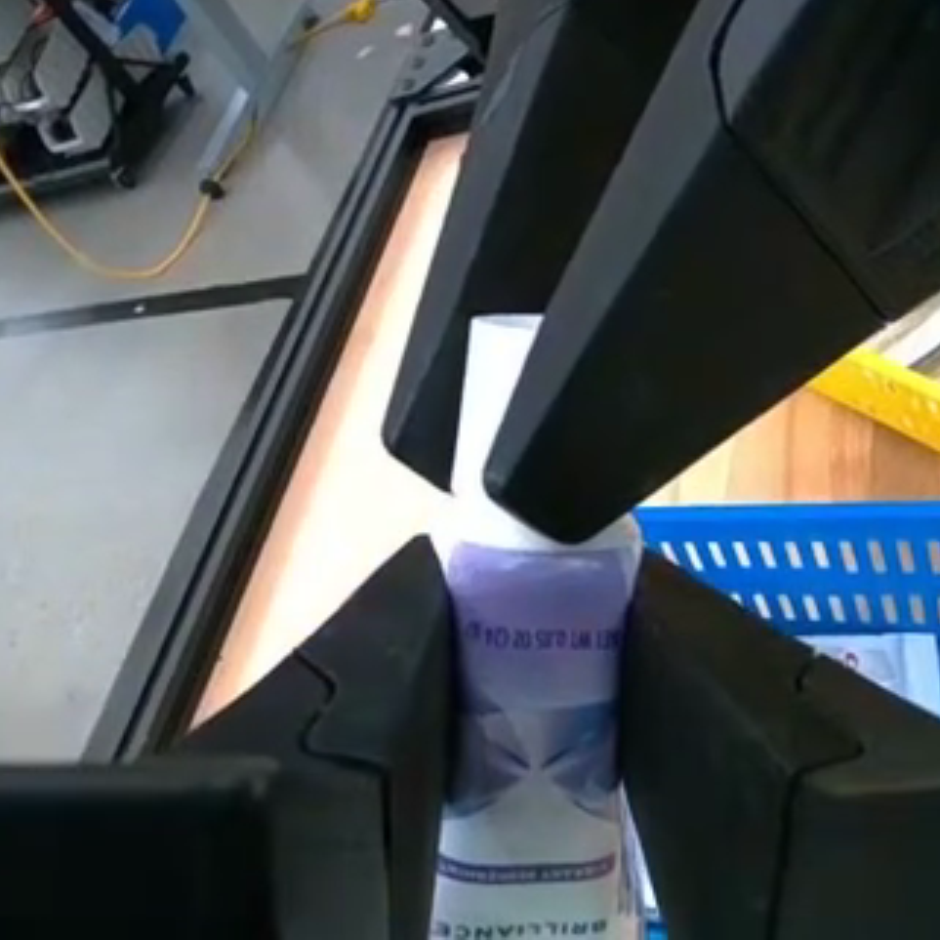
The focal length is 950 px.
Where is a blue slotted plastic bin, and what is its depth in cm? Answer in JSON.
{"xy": [897, 604], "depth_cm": 25.8}
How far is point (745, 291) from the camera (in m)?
0.080
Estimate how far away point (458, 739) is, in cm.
9.1
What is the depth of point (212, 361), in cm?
210.2
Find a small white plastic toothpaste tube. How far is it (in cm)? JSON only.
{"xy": [540, 692], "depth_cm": 8.7}
